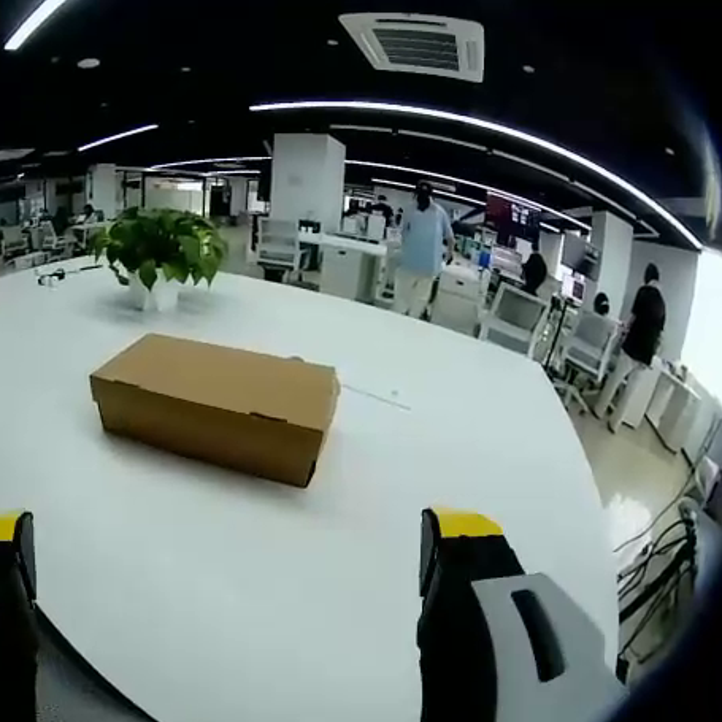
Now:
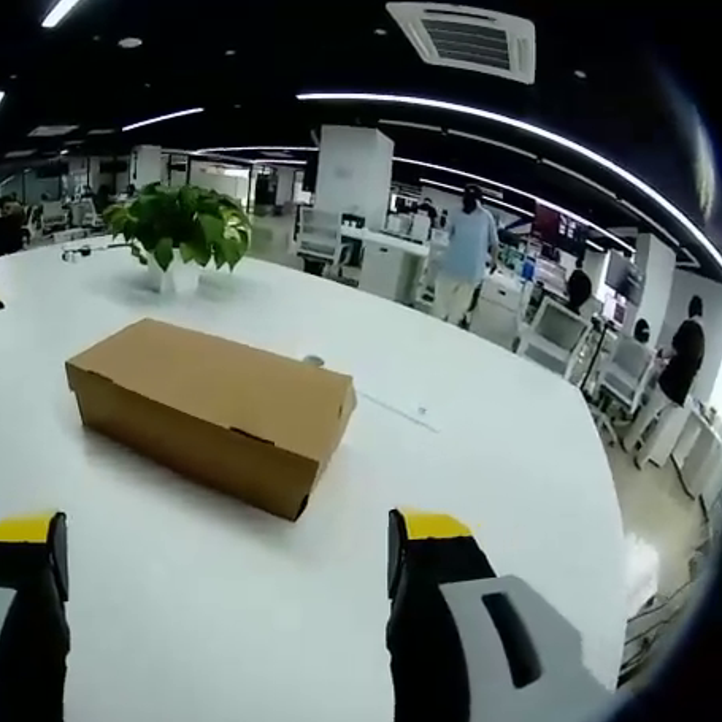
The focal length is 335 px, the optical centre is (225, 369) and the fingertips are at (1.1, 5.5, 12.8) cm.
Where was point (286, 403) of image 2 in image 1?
[287, 391]
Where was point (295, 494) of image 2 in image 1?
[304, 462]
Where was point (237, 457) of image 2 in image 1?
[250, 439]
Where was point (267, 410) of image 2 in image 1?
[273, 397]
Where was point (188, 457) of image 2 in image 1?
[204, 445]
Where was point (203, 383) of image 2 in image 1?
[217, 382]
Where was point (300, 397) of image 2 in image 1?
[297, 385]
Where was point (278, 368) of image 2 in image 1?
[274, 366]
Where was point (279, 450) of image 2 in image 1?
[291, 426]
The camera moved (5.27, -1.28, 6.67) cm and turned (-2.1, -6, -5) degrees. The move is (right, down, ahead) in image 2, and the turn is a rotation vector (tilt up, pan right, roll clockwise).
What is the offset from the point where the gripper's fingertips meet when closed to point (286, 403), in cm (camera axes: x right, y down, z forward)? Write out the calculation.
Match in image 1: (287, 391)
Lens distortion: small
Without the rotation = (287, 391) rotated by (2.1, 6, 5) degrees = (322, 386)
Parallax in x = 322 − 286 = 36 px
Pixels from centre = 322 − 225 = 97 px
Depth = (focal length × move right − pixels from centre × move ahead) / parallax = (335 × 5.27 − 97 × 6.67) / 36 = (1765.45 − 646.99) / 36 = 1118.46 / 36 = 31.1 cm
Right of the camera ≈ 5.8 cm
Down from the camera ≈ 3.3 cm
Offset = (right, down, depth) − fingertips = (5.8, 3.3, 31.1) − (1.1, 5.5, 12.8) = (4.7, -2.2, 18.3) cm
Is that point where the fingertips would close? no
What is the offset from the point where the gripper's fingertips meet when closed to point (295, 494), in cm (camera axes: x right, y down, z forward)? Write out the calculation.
Match in image 1: (304, 462)
Lens distortion: small
Without the rotation = (304, 462) rotated by (2.1, 6, 5) degrees = (333, 460)
Parallax in x = 333 − 295 = 38 px
Pixels from centre = 333 − 225 = 108 px
Depth = (focal length × move right − pixels from centre × move ahead) / parallax = (335 × 5.27 − 108 × 6.67) / 38 = (1765.45 − 720.36) / 38 = 1045.09 / 38 = 27.5 cm
Right of the camera ≈ 6.2 cm
Down from the camera ≈ 11.0 cm
Offset = (right, down, depth) − fingertips = (6.2, 11.0, 27.5) − (1.1, 5.5, 12.8) = (5.1, 5.5, 14.7) cm
Is that point where the fingertips would close? no
